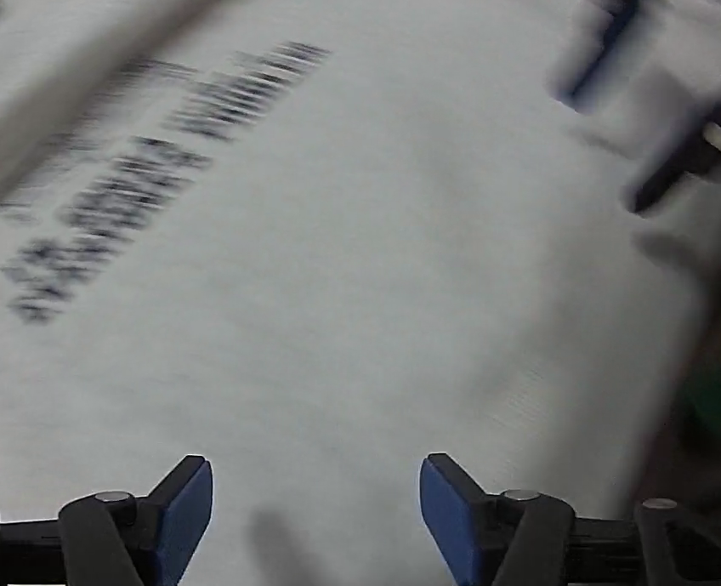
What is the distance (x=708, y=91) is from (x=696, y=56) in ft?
0.104

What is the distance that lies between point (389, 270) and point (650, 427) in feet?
0.389

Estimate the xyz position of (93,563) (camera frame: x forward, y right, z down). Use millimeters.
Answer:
(76, -36, 37)

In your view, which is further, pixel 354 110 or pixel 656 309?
pixel 354 110

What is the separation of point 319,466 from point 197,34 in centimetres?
30.2

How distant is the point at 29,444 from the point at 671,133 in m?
0.319

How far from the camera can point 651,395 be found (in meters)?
0.211

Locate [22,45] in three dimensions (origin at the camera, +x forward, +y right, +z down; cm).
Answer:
(37.9, -23.5, -17.8)

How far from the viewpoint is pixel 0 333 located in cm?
26.4

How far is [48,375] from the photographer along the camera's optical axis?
245 mm

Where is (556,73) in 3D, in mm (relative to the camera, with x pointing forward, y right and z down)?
(308, 103, -115)

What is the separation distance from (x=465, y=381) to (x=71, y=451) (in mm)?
152

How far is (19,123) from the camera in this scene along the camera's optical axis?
1.044 ft

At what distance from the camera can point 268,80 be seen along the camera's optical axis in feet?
1.118

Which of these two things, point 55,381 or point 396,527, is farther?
point 55,381

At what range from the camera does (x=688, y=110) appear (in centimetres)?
28.1

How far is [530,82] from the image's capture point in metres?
0.307

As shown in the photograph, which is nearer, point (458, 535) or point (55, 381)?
point (458, 535)

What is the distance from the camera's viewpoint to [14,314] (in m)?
0.269

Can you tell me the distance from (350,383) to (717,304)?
0.493ft

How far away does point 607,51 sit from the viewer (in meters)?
0.219

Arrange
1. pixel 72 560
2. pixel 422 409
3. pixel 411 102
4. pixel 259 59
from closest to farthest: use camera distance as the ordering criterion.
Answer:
pixel 72 560, pixel 422 409, pixel 411 102, pixel 259 59

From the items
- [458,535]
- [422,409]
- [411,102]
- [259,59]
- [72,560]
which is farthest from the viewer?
[259,59]
